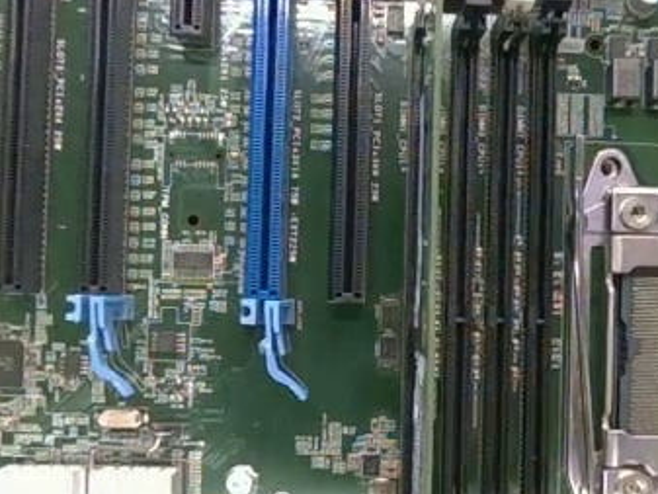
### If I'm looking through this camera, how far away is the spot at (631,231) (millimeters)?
190

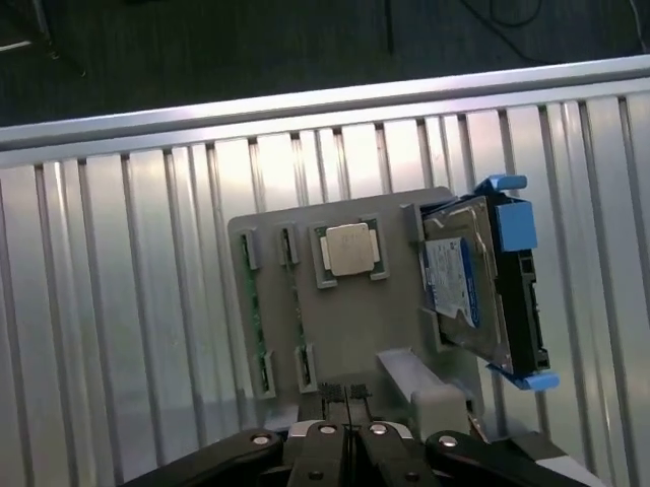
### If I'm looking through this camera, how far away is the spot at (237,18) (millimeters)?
1214

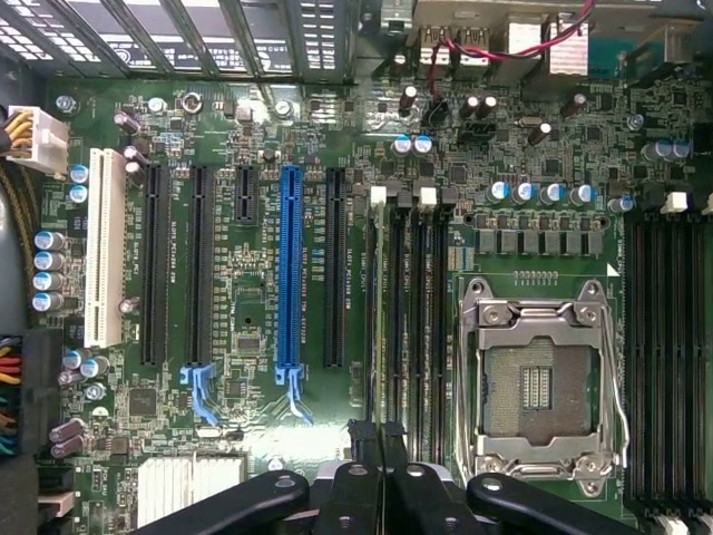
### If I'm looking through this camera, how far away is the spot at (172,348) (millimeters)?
201

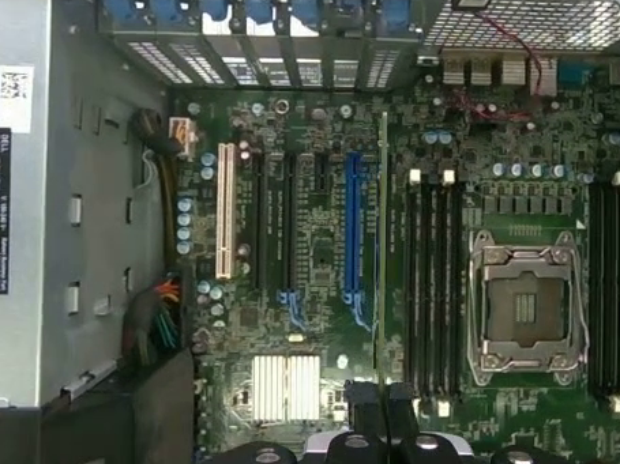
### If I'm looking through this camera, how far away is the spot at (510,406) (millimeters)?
354

